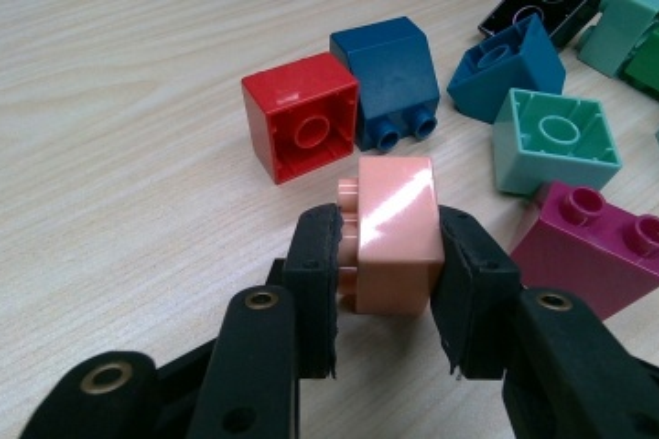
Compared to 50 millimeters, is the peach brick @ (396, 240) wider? No
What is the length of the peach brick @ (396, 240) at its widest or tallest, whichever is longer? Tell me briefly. Looks like 38 millimeters.
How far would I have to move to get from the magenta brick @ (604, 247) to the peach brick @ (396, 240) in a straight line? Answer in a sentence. The distance is about 52 millimeters.
